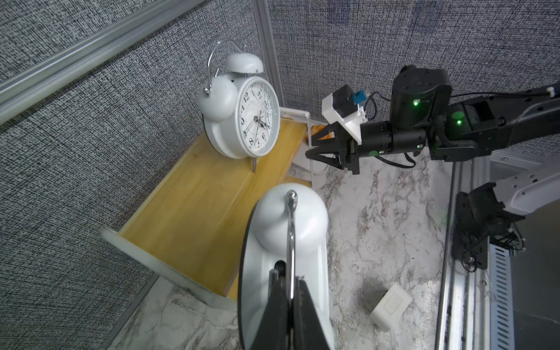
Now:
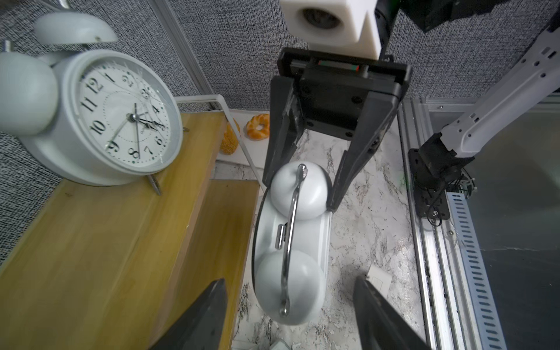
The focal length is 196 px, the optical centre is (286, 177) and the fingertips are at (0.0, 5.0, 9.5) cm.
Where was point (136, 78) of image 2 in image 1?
[264, 93]
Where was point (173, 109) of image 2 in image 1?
[277, 116]
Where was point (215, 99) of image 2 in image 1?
[304, 114]
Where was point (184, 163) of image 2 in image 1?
[272, 155]
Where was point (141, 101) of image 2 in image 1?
[263, 109]
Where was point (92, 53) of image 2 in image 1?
[252, 79]
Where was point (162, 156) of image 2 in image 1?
[263, 147]
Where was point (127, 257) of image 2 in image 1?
[230, 206]
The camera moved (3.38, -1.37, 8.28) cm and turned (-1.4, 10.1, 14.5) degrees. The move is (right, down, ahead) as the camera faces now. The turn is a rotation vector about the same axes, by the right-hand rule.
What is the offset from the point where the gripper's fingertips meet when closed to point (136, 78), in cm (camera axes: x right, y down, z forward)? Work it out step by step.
In image 1: (264, 93)
Lens distortion: small
With the camera's turn undone = (264, 93) rotated by (1.4, -10.1, -14.5) degrees = (205, 96)
Parallax in x = 205 - 136 = 69 px
Pixels from centre = 205 - 286 = -81 px
Depth = (focal length * move right - pixels from centre * move ahead) / parallax = (196 * 3.38 - (-81) * 8.28) / 69 = (662.48 - (-670.68)) / 69 = 1333.16 / 69 = 19.3 cm
Right of the camera ~ -14.8 cm
Down from the camera ~ -9.2 cm
Offset = (right, down, depth) - fingertips = (-14.8, -9.2, 19.3) - (0.0, 5.0, 9.5) = (-14.8, -14.2, 9.8) cm
Between the fingers? no
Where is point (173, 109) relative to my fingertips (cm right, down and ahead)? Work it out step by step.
In image 1: (277, 116)
Lens distortion: small
With the camera's turn undone = (277, 116) rotated by (1.4, -10.1, -14.5) degrees = (225, 118)
Parallax in x = 225 - 173 = 52 px
Pixels from centre = 225 - 286 = -61 px
Depth = (focal length * move right - pixels from centre * move ahead) / parallax = (196 * 3.38 - (-61) * 8.28) / 52 = (662.48 - (-505.08)) / 52 = 1167.56 / 52 = 22.5 cm
Right of the camera ~ -13.0 cm
Down from the camera ~ -7.4 cm
Offset = (right, down, depth) - fingertips = (-13.0, -7.4, 22.5) - (0.0, 5.0, 9.5) = (-13.0, -12.4, 13.0) cm
Between the fingers? no
